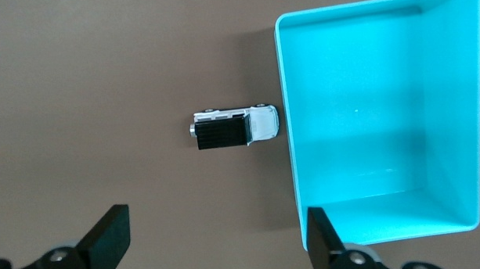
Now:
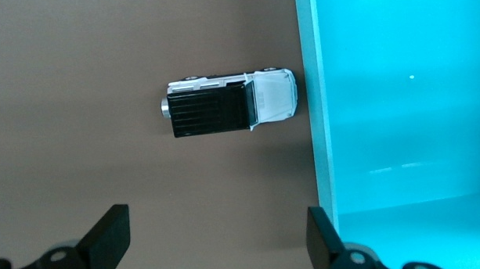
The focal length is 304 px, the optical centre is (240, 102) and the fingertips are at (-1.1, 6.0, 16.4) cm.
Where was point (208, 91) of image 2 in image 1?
[221, 121]
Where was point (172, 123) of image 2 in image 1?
[197, 140]
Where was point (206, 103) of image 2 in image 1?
[219, 128]
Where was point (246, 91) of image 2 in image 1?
[245, 121]
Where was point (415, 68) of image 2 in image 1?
[358, 105]
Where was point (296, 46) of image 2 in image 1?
[278, 90]
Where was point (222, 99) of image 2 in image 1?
[230, 126]
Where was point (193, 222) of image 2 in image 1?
[206, 209]
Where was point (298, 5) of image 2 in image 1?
[278, 65]
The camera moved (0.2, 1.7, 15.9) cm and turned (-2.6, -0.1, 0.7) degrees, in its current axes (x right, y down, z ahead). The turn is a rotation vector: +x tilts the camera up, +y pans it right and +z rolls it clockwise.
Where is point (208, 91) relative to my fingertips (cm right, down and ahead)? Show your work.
Same point in image 1: (221, 121)
Lens distortion: small
Corrected for the turn = (221, 121) rotated by (2.6, 0.1, -0.7) degrees = (222, 107)
Parallax in y = 107 - 91 = 16 px
Pixels from centre = 107 - 102 = 5 px
Depth = (focal length * move down - pixels from centre * move ahead) / parallax = (304 * 1.7 - 5 * 15.9) / 16 = (516.8 - 79.5) / 16 = 437.3 / 16 = 27.3 cm
Right of the camera = (x - centre x) * depth / focal length = (208 - 240) * 27.3 / 304 = -2.9 cm
Down from the camera = (y - centre y) * depth / focal length = (91 - 102) * 27.3 / 304 = -1.0 cm
Offset = (right, down, depth) - fingertips = (-2.9, -1.0, 27.3) - (-1.1, 6.0, 16.4) = (-1.8, -7.0, 10.9) cm
Would the fingertips close on that exact spot? no
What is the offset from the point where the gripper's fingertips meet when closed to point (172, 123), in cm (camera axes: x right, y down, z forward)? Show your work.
Same point in image 1: (197, 140)
Lens distortion: small
Corrected for the turn = (197, 140) rotated by (2.6, 0.1, -0.7) degrees = (198, 127)
Parallax in x = 198 - 172 = 26 px
Pixels from centre = 198 - 240 = -42 px
Depth = (focal length * move right - pixels from centre * move ahead) / parallax = (304 * 0.2 - (-42) * 15.9) / 26 = (60.8 - (-667.8)) / 26 = 728.6 / 26 = 28.0 cm
Right of the camera = (x - centre x) * depth / focal length = (172 - 240) * 28.0 / 304 = -6.3 cm
Down from the camera = (y - centre y) * depth / focal length = (123 - 102) * 28.0 / 304 = 1.9 cm
Offset = (right, down, depth) - fingertips = (-6.3, 1.9, 28.0) - (-1.1, 6.0, 16.4) = (-5.2, -4.1, 11.6) cm
Would the fingertips close on that exact spot? no
